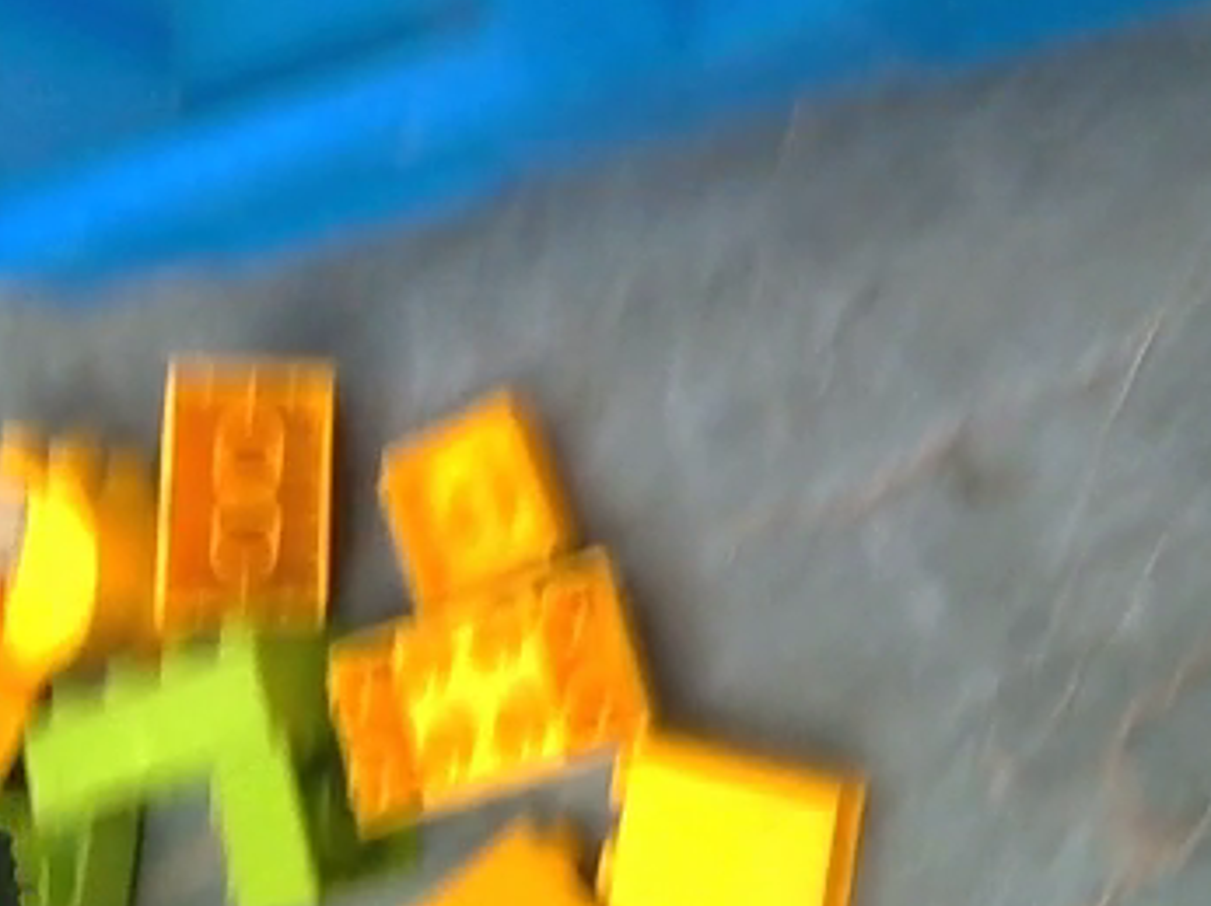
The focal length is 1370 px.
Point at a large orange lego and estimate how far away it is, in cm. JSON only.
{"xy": [470, 487], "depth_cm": 26.3}
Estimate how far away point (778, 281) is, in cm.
25.5
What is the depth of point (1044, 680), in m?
0.226
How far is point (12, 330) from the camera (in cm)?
34.2
